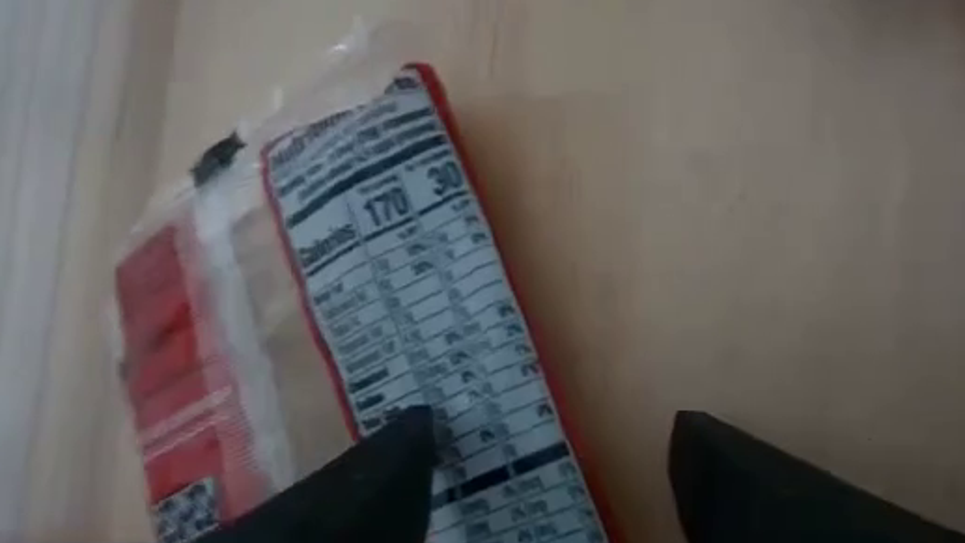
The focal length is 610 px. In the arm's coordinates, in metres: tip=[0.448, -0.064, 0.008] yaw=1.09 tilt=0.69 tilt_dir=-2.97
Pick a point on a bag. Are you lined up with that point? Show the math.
Bag: pixel (409, 348)
Where the gripper would land, going straight down: (562, 440)
Error right in the picture ≈ -0.024 m
Error up in the picture ≈ 0.017 m
Picture right, in the arm's axes = (cos(yaw), sin(yaw)) = (cos(1.09), sin(1.09)) = (0.462, 0.887)
Picture up, in the arm's axes = (-sin(yaw), cos(yaw)) = (-0.887, 0.462)
Move = error right · picture right + error up · picture up = -0.024 · (0.462, 0.887) + 0.017 · (-0.887, 0.462) = (-0.026, -0.013) m
Target = tip + move = (0.448, -0.064) + (-0.026, -0.013) = (0.422, -0.077) m
Length of the move = √((-0.026)² + (-0.013)²) = 0.029 m
Lined up (within 0.02 m)? 0.029 ≥ 0.02, so no
